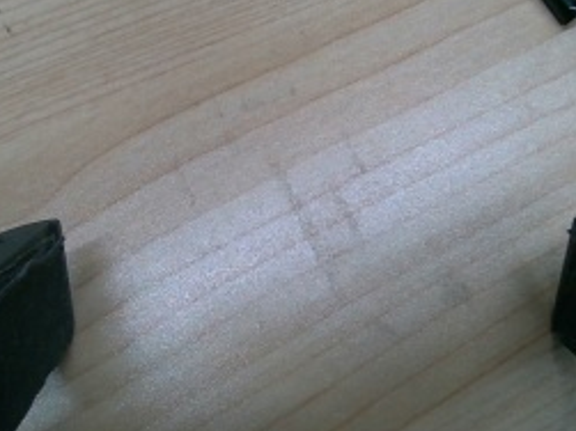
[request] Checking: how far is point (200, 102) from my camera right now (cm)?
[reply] 10.8 cm
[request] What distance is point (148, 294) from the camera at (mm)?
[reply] 96 mm
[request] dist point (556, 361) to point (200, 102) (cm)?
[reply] 8.8 cm
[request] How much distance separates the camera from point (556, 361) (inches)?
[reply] 3.8 in
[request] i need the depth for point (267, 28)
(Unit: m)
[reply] 0.113 m
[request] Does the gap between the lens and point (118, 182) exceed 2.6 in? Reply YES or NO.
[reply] YES
